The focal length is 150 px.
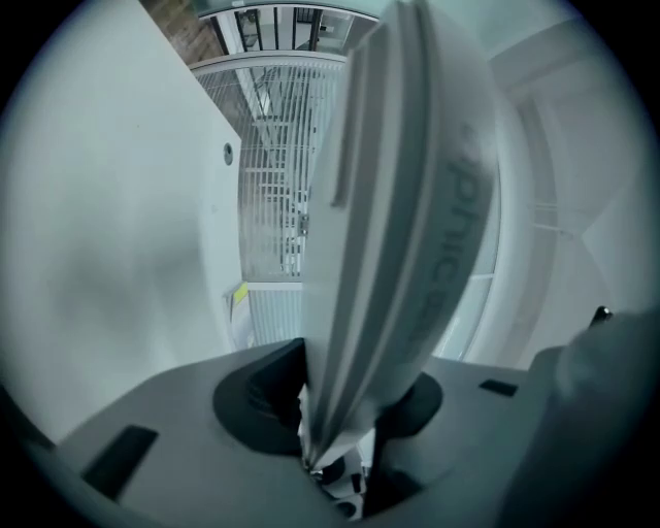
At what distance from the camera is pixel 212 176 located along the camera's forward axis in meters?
0.29

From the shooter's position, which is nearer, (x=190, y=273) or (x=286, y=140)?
(x=190, y=273)

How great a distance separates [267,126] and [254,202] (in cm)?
28.3

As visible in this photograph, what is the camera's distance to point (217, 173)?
0.984ft

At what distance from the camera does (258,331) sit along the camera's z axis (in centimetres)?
57.1

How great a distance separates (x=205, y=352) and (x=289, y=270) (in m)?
0.35

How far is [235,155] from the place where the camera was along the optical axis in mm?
369

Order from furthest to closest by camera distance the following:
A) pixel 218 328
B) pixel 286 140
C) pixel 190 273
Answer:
pixel 286 140
pixel 218 328
pixel 190 273

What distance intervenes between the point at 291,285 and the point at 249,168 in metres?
0.43

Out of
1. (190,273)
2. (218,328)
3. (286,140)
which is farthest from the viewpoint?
(286,140)

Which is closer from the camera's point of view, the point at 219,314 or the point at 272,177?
the point at 219,314

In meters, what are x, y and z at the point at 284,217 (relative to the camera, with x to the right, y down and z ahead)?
(-0.154, -0.157, 0.498)

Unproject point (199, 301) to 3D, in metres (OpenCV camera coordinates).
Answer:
(-0.276, 0.080, 0.268)

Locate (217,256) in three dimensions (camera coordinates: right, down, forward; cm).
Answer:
(-28.8, -1.9, 34.6)

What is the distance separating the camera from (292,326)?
0.59 meters

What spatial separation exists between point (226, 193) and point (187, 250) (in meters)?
0.22

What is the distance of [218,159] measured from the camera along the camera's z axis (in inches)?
11.32

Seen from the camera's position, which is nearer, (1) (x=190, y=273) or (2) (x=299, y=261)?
(1) (x=190, y=273)

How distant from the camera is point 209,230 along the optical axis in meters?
0.31

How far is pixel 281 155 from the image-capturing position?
0.45 meters

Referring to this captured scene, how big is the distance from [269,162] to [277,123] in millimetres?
157

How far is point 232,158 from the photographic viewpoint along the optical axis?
1.165 feet

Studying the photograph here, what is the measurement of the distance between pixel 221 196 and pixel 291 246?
0.27 meters
